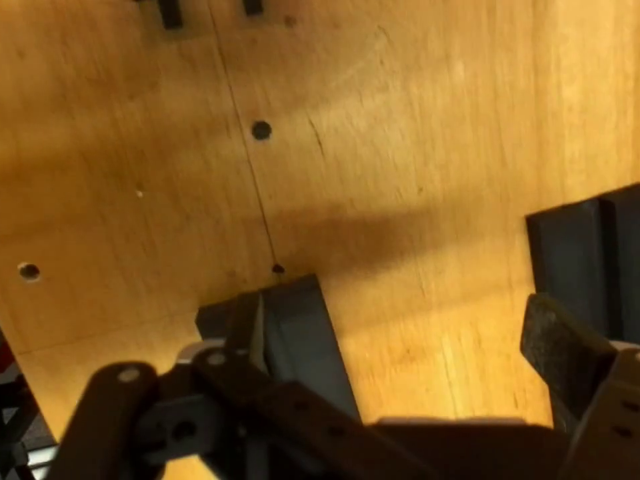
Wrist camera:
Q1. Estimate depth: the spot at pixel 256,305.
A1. About 142 millimeters from the camera.

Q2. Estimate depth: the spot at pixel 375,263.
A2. About 255 millimeters from the camera.

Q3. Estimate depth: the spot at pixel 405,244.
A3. About 254 millimeters from the camera.

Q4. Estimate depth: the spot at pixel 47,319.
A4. About 242 millimeters from the camera.

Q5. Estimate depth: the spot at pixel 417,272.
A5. About 260 millimeters from the camera.

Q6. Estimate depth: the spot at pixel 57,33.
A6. About 204 millimeters from the camera.

